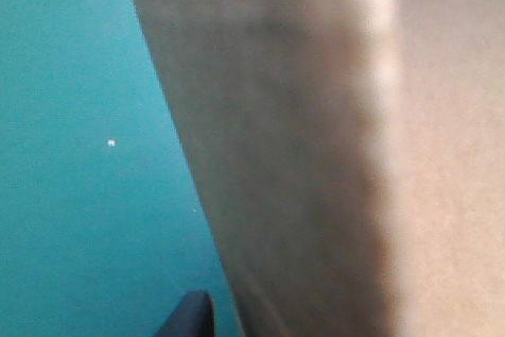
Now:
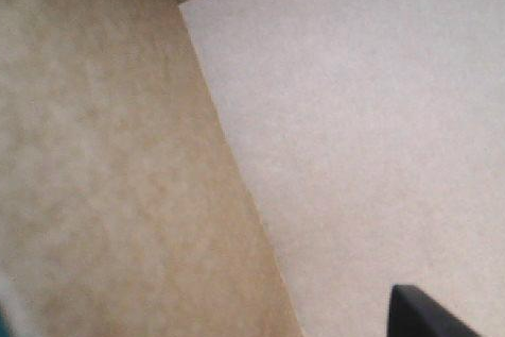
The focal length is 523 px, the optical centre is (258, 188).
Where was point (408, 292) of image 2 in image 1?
on the gripper
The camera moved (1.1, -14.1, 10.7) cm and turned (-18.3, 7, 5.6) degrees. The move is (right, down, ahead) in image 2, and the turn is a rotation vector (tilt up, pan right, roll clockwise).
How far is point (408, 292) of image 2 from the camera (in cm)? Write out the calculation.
In image 1: it moves with the camera, so can't triangulate
Depth by eye ~ 11.2 cm
